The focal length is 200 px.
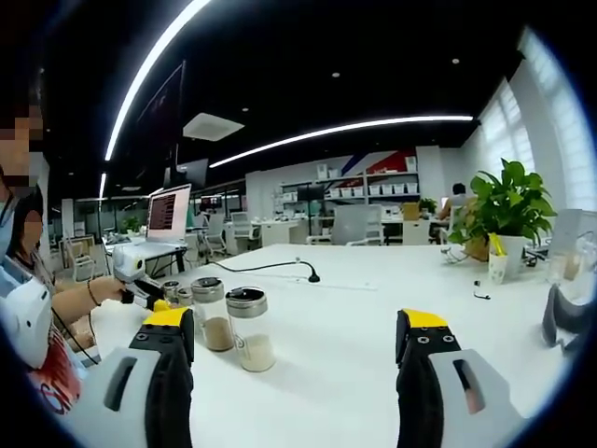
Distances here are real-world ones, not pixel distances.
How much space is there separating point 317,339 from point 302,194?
13.217ft

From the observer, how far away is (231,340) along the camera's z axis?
11.09 inches

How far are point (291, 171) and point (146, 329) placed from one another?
587.2cm

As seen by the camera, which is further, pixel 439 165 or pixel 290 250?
pixel 439 165

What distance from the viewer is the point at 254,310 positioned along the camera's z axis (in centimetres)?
22.1

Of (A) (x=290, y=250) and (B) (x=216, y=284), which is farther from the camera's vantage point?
(A) (x=290, y=250)

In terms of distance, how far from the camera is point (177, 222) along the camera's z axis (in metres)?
0.715

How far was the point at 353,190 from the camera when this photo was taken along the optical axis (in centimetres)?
515.2

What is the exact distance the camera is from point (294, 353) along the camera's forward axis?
10.61 inches

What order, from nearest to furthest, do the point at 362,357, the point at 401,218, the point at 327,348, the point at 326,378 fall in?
1. the point at 326,378
2. the point at 362,357
3. the point at 327,348
4. the point at 401,218

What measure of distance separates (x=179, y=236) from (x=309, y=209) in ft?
11.627

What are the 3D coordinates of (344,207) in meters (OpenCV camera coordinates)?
(0.516, -0.175, 2.081)

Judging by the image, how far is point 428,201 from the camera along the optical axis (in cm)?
262.9

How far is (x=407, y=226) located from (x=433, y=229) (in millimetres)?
449

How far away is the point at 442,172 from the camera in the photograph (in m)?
3.914

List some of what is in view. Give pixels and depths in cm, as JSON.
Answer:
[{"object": "table", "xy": [354, 308], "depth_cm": 40.7}, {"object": "laptop", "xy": [169, 214], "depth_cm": 74.5}]

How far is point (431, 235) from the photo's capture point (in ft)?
7.904

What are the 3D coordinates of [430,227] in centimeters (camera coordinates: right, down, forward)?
(195.4, 5.0, 240.7)
